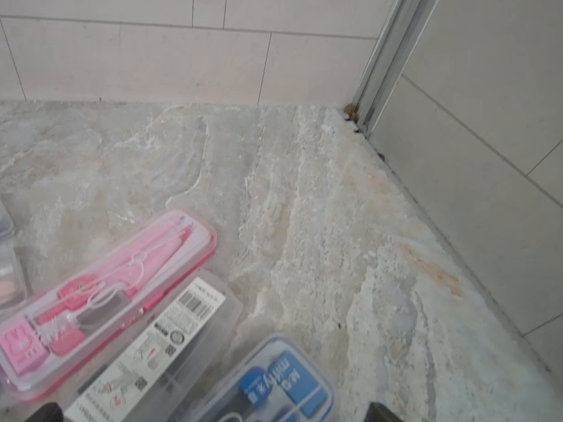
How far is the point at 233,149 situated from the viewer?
342 mm

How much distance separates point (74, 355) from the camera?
0.14 meters

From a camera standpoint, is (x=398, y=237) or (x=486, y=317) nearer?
(x=486, y=317)

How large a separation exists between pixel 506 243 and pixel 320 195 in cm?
16.9

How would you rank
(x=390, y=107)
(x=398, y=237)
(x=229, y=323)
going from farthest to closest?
(x=390, y=107) > (x=398, y=237) > (x=229, y=323)

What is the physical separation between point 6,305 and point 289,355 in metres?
0.18

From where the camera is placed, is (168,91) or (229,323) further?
(168,91)

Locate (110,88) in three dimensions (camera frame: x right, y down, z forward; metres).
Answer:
(-0.219, -0.148, 0.365)

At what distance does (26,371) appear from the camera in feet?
0.42

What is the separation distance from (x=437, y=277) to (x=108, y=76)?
403mm

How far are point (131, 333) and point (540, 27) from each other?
0.38 m

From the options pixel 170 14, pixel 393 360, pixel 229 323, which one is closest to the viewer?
pixel 229 323

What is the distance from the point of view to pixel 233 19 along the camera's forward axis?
37.5 centimetres

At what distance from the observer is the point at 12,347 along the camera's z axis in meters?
0.13

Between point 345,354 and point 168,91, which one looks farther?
point 168,91

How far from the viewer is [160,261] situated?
197 millimetres

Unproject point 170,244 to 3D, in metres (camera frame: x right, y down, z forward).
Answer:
(-0.081, 0.023, 0.209)

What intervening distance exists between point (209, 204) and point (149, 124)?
144 millimetres

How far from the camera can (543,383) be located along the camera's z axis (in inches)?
9.20

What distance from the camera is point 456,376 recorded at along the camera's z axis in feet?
0.71

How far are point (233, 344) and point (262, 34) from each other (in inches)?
13.73

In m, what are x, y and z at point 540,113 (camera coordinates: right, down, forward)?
(0.202, -0.071, 0.314)

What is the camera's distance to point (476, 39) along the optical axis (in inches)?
14.32
